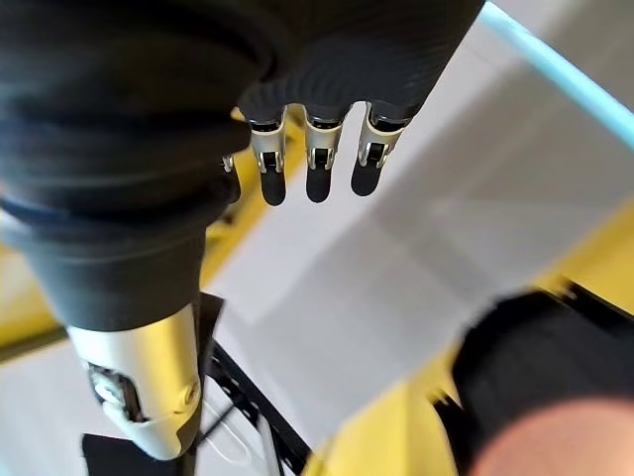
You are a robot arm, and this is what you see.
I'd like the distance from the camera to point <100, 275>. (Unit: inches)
I'd estimate 2.4 in.
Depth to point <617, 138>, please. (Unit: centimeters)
Estimated at 47.4 cm.
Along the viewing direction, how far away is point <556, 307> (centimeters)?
I'd say 23.9 cm.
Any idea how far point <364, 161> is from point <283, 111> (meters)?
I get 0.046 m.
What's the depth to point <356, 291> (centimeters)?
Roughly 61.9 cm from the viewpoint.
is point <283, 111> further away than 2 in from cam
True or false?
True.
